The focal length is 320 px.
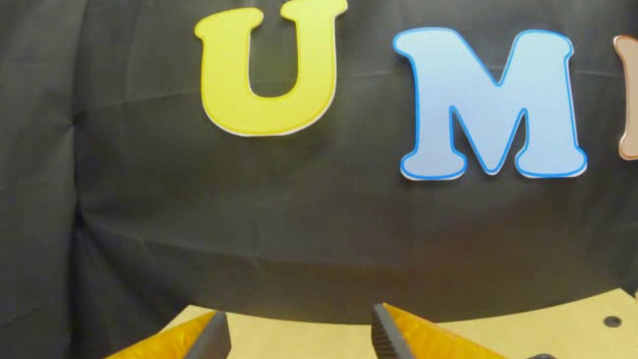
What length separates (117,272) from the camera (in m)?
0.751

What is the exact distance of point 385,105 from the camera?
0.603 meters

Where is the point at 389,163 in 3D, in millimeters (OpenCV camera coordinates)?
(140, -35, 609)

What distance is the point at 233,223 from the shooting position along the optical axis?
665 mm

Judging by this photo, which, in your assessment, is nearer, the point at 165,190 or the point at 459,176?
the point at 459,176

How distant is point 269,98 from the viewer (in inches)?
25.49

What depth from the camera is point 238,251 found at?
0.667 meters

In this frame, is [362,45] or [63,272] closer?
[362,45]

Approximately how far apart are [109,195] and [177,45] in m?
0.506

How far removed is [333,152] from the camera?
62.3 centimetres

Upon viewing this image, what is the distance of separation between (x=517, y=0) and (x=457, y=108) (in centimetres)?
38.8

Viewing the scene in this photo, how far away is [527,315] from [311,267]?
0.563 m

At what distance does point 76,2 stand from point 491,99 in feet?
4.466

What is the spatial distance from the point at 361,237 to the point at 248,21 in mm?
612

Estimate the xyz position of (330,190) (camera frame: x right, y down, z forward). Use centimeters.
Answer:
(2.4, 2.5, 62.7)

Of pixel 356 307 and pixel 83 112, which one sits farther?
pixel 83 112

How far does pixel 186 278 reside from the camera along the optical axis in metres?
0.702

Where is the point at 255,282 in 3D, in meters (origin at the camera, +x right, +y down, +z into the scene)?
(-0.142, 0.268, 0.669)

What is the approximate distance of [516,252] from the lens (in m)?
0.576

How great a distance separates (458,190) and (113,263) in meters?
0.928

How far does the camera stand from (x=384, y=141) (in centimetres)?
60.8
